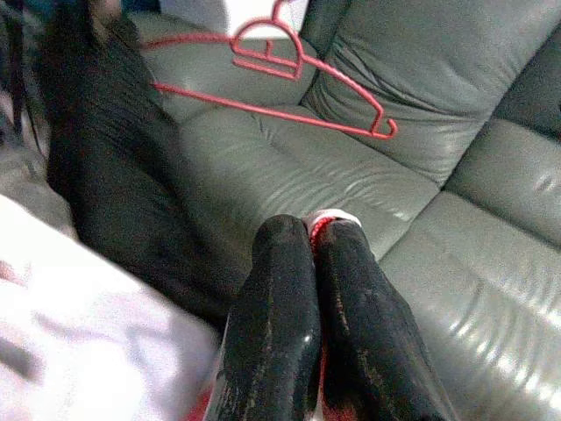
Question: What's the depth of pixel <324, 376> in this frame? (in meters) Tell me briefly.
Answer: 0.063 m, roughly.

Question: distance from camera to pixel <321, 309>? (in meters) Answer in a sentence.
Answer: The camera is 0.067 m from pixel <321, 309>.

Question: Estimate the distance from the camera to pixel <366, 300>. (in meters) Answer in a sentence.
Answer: Pixel <366, 300> sits about 0.062 m away.

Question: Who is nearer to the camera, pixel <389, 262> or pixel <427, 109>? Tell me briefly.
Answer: Pixel <389, 262>, I think.

